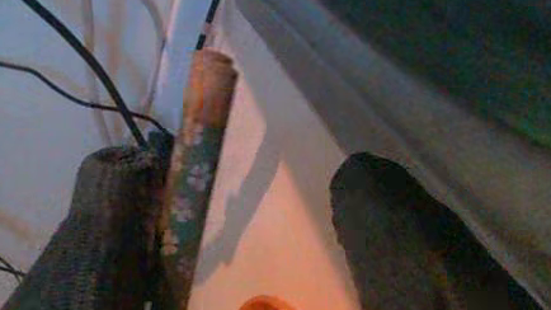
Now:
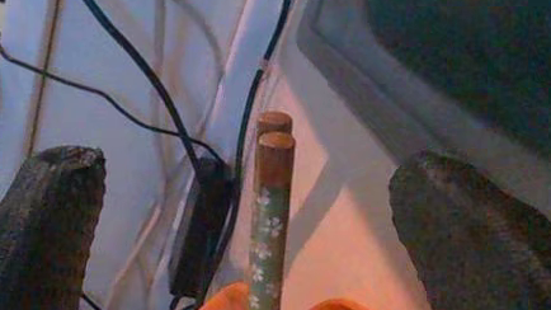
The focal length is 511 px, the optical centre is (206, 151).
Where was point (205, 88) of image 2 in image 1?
[147, 57]
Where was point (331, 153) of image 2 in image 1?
[270, 124]
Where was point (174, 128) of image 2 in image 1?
[113, 103]
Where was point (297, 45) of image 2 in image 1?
[237, 4]
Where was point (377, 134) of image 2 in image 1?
[312, 100]
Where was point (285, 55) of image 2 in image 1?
[226, 16]
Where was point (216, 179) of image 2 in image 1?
[165, 155]
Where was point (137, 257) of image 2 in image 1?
hidden
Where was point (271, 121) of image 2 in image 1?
moved
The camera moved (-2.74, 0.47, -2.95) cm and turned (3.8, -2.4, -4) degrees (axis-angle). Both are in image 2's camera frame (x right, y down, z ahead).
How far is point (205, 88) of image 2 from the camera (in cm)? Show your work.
In image 1: (147, 57)
Lens distortion: small
Without the rotation = (147, 57) rotated by (-3.8, 2.4, 4) degrees = (174, 89)
Disparity in x = 174 - 205 = -31 px
Pixels from centre = 174 - 206 = -32 px
Depth = (focal length × move right - pixels from centre × move ahead) / disparity = (511 × (-2.74) - (-32) × (-2.95)) / (-31) = (-1400.14 - 94.4) / (-31) = -1494.54 / (-31) = 48.2 cm
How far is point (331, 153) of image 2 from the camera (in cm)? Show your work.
In image 1: (270, 124)
Lens distortion: small
Without the rotation = (270, 124) rotated by (-3.8, 2.4, 4) degrees = (292, 163)
Disparity in x = 292 - 331 = -39 px
Pixels from centre = 292 - 206 = 86 px
Depth = (focal length × move right - pixels from centre × move ahead) / disparity = (511 × (-2.74) - 86 × (-2.95)) / (-39) = (-1400.14 - (-253.7)) / (-39) = -1146.44 / (-39) = 29.4 cm
